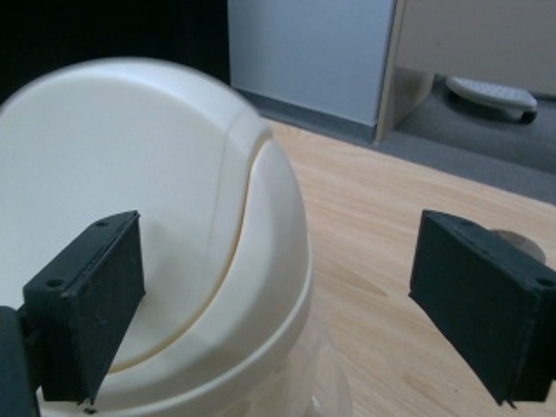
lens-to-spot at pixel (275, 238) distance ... 0.1 m
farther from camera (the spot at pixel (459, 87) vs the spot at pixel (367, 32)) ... The spot at pixel (459, 87)
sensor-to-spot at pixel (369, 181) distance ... 0.4 m
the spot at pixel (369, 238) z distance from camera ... 0.3 m
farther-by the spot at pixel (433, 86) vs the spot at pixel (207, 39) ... 0.5 m
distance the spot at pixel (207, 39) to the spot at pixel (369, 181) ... 1.3 m
